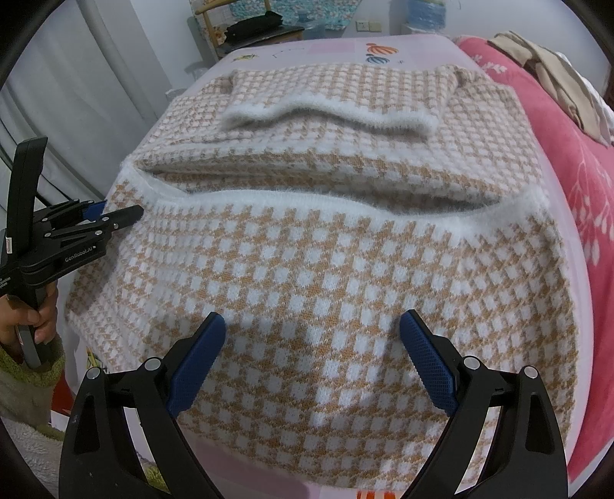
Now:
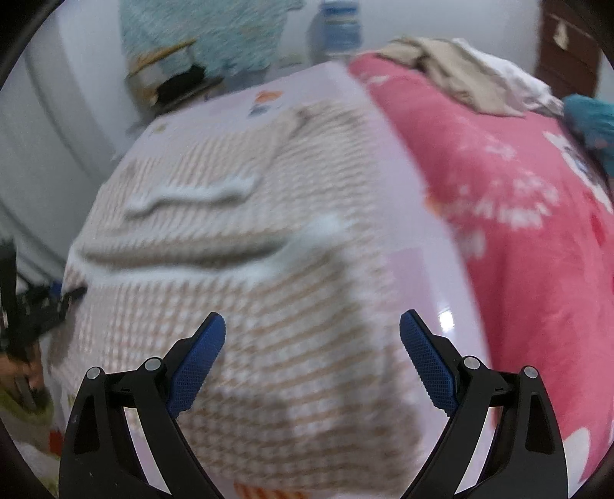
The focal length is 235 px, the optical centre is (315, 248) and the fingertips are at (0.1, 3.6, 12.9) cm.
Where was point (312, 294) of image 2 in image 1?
[518, 264]
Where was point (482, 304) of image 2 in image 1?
[593, 308]
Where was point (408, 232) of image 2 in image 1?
[565, 225]
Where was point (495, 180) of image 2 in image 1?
[606, 202]
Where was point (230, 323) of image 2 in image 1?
[431, 285]
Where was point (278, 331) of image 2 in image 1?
[480, 301]
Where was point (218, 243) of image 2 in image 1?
[423, 176]
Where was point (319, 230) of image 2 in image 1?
[537, 199]
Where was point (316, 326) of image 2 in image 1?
[517, 300]
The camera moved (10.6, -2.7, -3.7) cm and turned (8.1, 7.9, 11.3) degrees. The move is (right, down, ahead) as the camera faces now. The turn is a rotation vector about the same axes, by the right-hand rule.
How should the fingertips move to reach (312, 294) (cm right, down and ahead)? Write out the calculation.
In image 1: (518, 264)
Lens distortion: too large to triangulate
Estimated depth ≈ 14.5 cm
Right of the camera = (x − centre x) × depth / focal length = (312 − 315) × 14.5 / 235 = -0.2 cm
Down from the camera = (y − centre y) × depth / focal length = (294 − 248) × 14.5 / 235 = 2.8 cm
From the fingertips = (right, down, depth) − fingertips = (-0.2, 2.8, 14.5) − (0.1, 3.6, 12.9) = (-0.3, -0.8, 1.6) cm
Would the fingertips close on that exact spot? no
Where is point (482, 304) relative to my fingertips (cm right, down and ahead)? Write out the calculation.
In image 1: (593, 308)
Lens distortion: too large to triangulate
Estimated depth ≈ 14.7 cm
Right of the camera ≈ 13.3 cm
Down from the camera ≈ 4.4 cm
From the fingertips = (right, down, depth) − fingertips = (13.3, 4.4, 14.7) − (0.1, 3.6, 12.9) = (13.2, 0.8, 1.8) cm
Would the fingertips close on that exact spot? no
